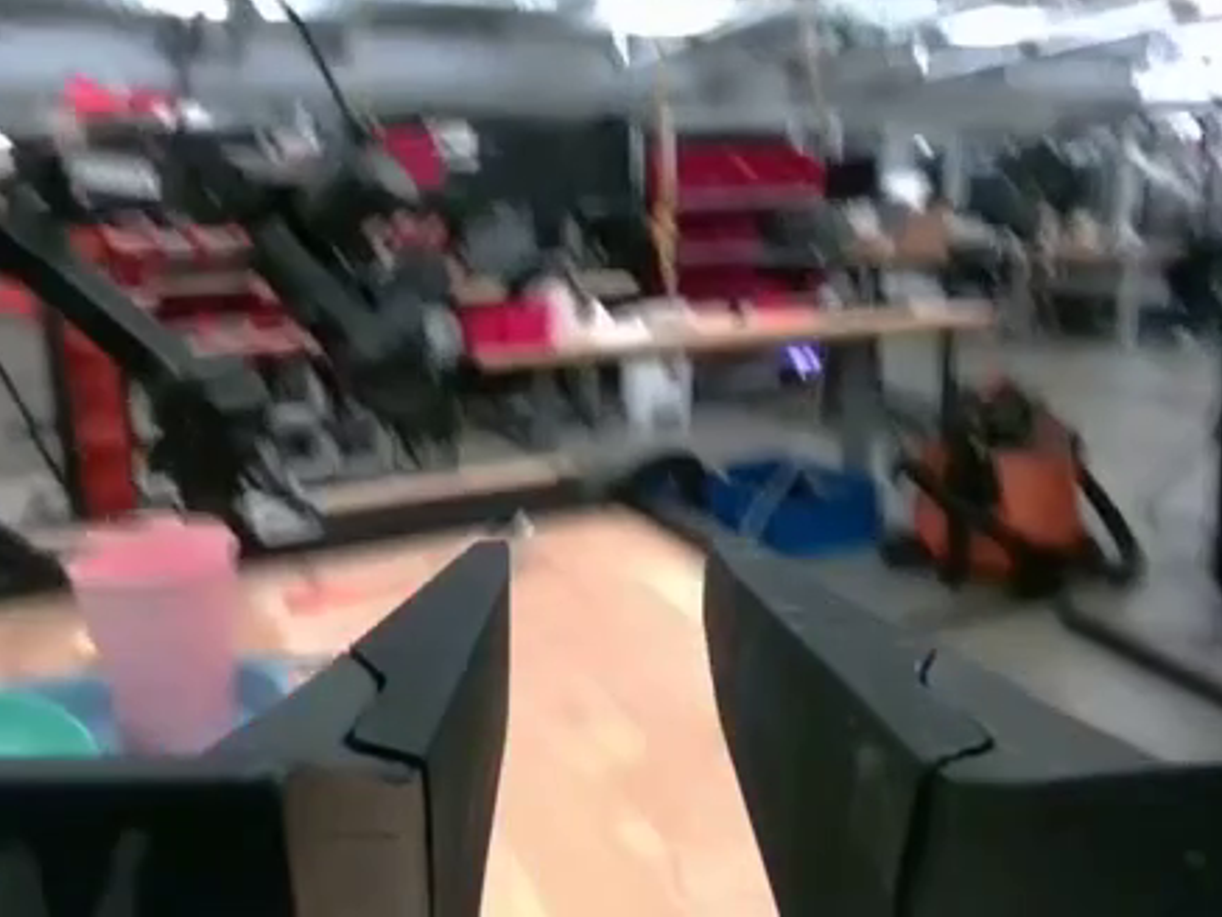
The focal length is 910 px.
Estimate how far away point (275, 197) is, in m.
0.647
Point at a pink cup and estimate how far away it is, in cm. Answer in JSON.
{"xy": [155, 568], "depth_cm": 47.7}
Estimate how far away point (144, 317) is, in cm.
74.4
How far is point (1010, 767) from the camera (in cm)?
5.6
